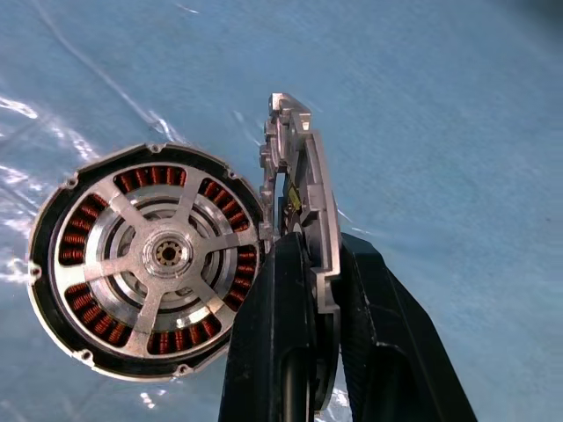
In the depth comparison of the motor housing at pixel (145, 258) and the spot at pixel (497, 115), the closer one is the motor housing at pixel (145, 258).
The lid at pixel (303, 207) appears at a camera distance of 83 millimetres.
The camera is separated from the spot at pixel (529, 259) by 228 millimetres.
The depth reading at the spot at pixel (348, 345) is 70 millimetres.
